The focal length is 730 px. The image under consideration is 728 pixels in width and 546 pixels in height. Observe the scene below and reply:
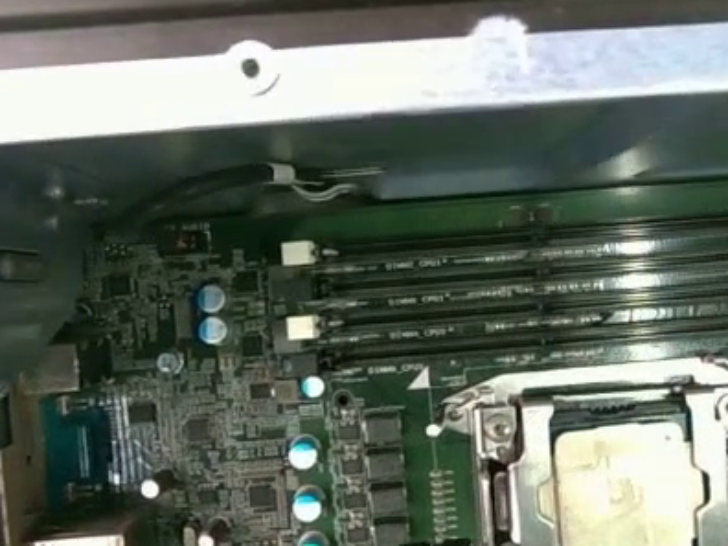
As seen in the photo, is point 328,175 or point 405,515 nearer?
point 328,175

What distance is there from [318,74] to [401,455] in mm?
161

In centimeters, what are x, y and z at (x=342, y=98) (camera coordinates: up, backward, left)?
(1.6, -6.8, 0.2)

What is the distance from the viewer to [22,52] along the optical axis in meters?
0.067

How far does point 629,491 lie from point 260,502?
0.355 feet

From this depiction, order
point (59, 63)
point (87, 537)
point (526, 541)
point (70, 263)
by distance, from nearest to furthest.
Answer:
1. point (59, 63)
2. point (70, 263)
3. point (87, 537)
4. point (526, 541)

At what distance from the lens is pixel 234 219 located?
21.8cm

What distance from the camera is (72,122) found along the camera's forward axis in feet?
0.221

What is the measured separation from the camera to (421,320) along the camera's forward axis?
0.709ft

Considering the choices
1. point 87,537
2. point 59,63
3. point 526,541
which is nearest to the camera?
point 59,63

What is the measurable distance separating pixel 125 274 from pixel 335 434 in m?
0.078

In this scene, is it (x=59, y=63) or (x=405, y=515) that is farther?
(x=405, y=515)

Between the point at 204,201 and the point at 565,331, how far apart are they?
0.111 metres

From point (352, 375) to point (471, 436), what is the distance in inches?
1.57

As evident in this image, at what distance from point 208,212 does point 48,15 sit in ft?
0.479

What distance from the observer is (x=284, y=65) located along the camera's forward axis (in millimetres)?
68

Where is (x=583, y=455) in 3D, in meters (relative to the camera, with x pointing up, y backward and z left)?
(-0.053, -0.208, -0.064)

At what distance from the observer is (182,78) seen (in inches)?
2.66

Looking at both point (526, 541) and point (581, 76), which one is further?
point (526, 541)

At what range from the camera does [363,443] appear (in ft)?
0.706

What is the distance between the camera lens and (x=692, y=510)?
0.687 feet

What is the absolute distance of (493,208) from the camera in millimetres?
217

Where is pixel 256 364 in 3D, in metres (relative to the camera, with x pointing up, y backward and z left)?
(-0.027, -0.217, 0.032)
